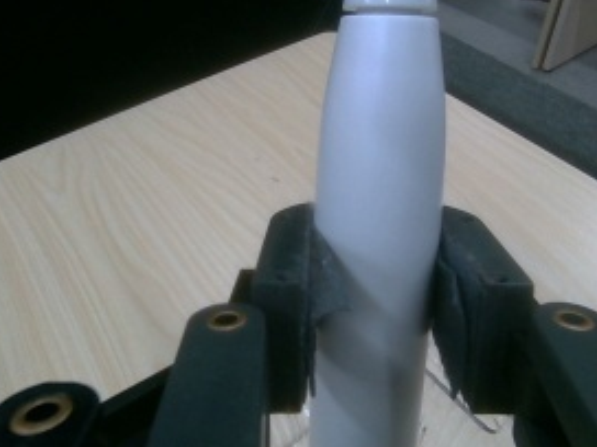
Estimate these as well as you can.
How far off is the point at (345, 301) from whoever took this picture? Tell me briefly.
=> Roughly 3.4 inches from the viewpoint.
Which is further off, the point at (420, 156) or the point at (510, 16)? Tell me briefly.
=> I'd go with the point at (510, 16).
What depth does the camera see the point at (181, 150) at? Tell me briefly.
=> Approximately 17.5 inches.
What's the spatial distance between the point at (363, 331) and the point at (181, 150)? Tell me briefly.
=> They're about 15.2 inches apart.
How much distance lies between the point at (198, 29) and the point at (510, 16), point to point? Tell me briefly.
=> 52.0 inches or so.
Ranking the point at (363, 331) and the point at (198, 29) by distance from the camera, which comes out farther? Tell me briefly.
=> The point at (198, 29) lies farther out.
Based on this photo, what's the distance between the point at (426, 90) and the point at (420, 156)? Tell me briefly.
=> I get 0.4 inches.
camera to the point at (426, 90) distance pls
Tell me briefly.
=> Its depth is about 3.2 inches.
